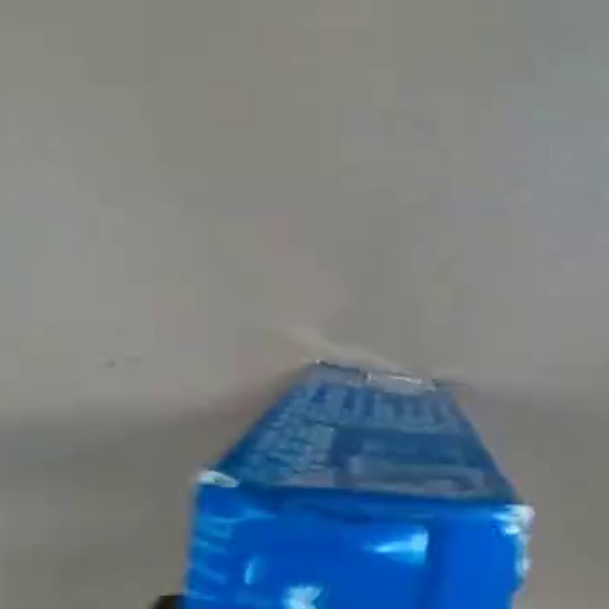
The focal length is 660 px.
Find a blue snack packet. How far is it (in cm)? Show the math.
Position in the image: (361, 535)
Edge pixels: (190, 566), (509, 606)
Size in the image = sqrt((509 - 190)**2 + (606 - 566)**2) = 321 px
True size ~ 5.1 cm
Distance from the camera = focal length * true size / size in the image = 660 * 5.1 / 321 = 10.5 cm
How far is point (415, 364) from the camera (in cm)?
27.4
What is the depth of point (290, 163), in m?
0.264
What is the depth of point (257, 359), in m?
0.273
